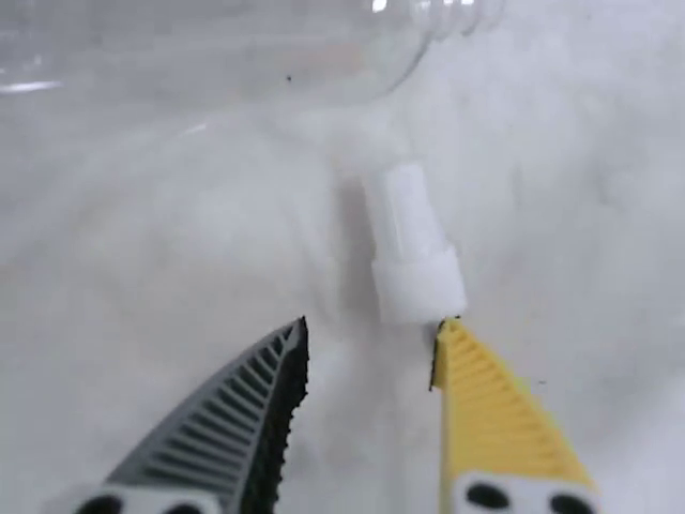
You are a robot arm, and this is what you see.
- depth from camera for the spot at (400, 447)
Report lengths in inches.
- 6.0 in
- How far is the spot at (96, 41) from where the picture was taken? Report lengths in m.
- 0.125 m
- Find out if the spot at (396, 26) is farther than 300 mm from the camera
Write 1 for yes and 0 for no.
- 0
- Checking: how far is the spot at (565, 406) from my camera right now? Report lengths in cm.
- 15.9 cm
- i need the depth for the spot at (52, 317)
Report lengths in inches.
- 5.2 in
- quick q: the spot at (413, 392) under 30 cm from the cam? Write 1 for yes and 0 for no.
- 1
